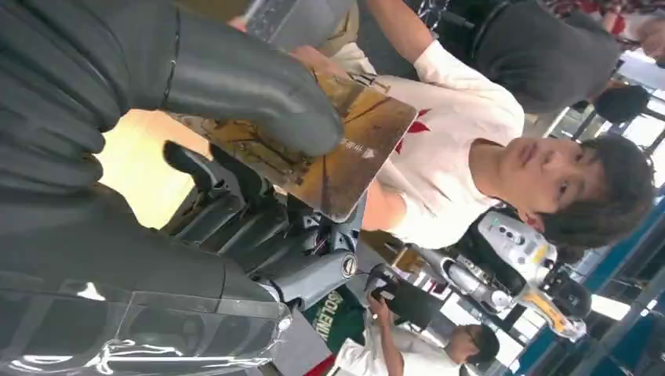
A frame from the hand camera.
the surface at x=137, y=200 distance from the surface at x=178, y=137 (m) = 0.111
camera depth of the surface at x=137, y=200 (m) = 0.500
the surface at x=178, y=137 distance from viewpoint (m) = 0.502
